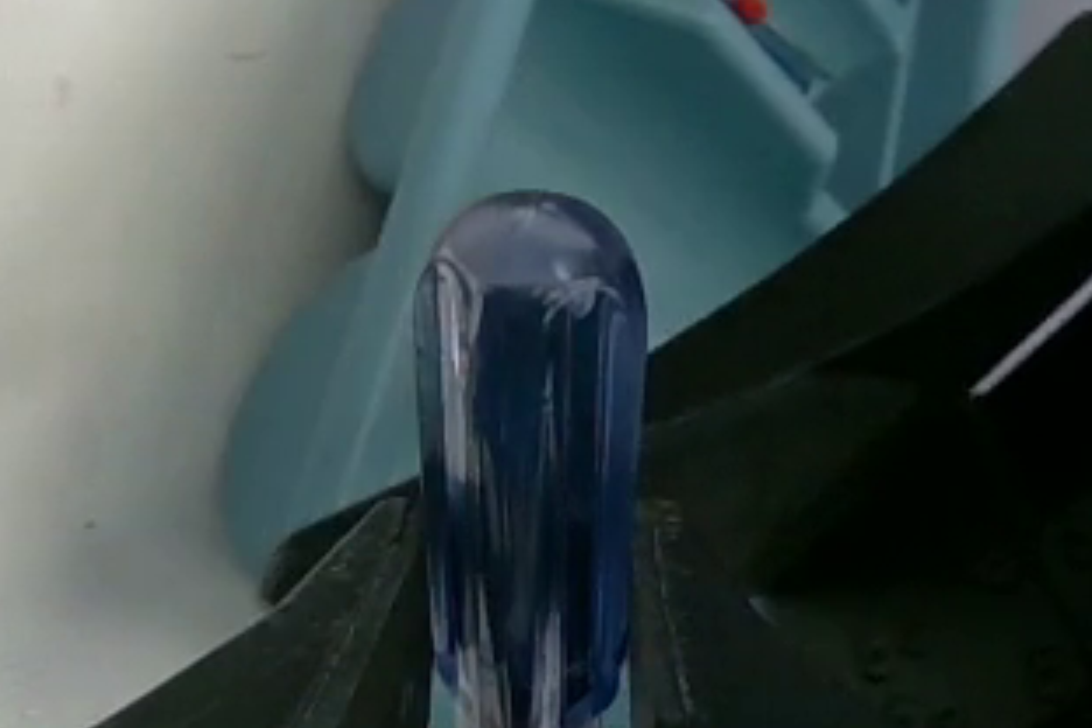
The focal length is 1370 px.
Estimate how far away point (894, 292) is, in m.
0.156
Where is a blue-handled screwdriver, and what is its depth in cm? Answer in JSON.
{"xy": [526, 306], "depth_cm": 10.7}
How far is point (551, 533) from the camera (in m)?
0.118
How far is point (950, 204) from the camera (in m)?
0.156
